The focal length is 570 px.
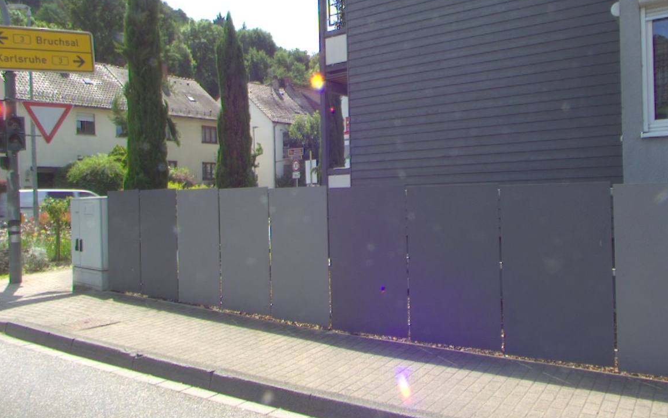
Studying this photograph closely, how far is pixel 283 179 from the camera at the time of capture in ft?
166

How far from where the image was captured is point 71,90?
3793 centimetres

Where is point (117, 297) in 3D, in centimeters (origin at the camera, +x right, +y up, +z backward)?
(-299, -117, -803)

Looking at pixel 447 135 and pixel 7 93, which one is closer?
pixel 447 135

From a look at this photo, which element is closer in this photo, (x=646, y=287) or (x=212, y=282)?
(x=646, y=287)

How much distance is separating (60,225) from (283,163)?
39247mm

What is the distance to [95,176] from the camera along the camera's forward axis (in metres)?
32.8

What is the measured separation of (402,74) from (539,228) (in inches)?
192

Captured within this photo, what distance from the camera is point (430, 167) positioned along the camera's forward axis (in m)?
8.73

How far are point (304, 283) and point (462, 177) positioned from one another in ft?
11.3

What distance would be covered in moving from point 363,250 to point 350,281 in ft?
1.14

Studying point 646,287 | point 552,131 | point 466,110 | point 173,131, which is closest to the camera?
point 646,287

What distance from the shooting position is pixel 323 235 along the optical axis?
5.93 metres

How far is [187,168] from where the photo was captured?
38.5m

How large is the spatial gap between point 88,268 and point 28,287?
1.32 m

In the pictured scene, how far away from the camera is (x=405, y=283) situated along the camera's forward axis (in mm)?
5370

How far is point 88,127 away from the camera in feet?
132

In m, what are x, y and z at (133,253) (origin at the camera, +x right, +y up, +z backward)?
(-2.83, -0.59, -8.20)

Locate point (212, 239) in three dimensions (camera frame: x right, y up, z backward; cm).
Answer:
(-149, -36, -707)

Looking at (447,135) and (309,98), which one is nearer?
(447,135)

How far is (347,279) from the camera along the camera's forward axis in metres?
5.77

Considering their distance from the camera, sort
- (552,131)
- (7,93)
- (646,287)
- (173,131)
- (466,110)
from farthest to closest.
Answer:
1. (7,93)
2. (173,131)
3. (466,110)
4. (552,131)
5. (646,287)

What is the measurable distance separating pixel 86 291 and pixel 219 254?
2.99 metres
